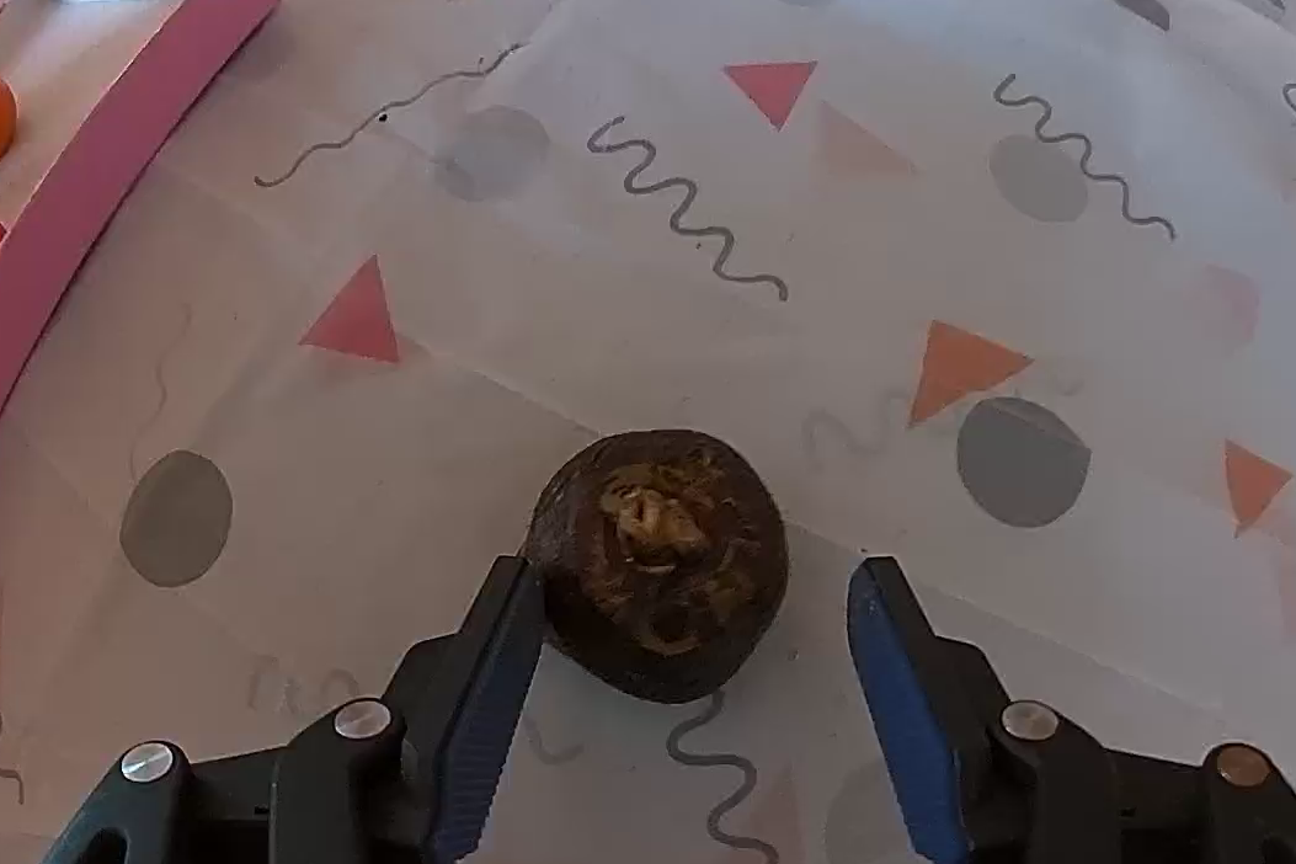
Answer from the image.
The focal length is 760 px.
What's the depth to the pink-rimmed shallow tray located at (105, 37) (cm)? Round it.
Approximately 21 centimeters

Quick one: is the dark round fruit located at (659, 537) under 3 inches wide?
Yes

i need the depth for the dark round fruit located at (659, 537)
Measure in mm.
Approximately 121 millimeters

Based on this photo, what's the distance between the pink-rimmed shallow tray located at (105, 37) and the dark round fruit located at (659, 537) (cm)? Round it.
Approximately 29 centimeters

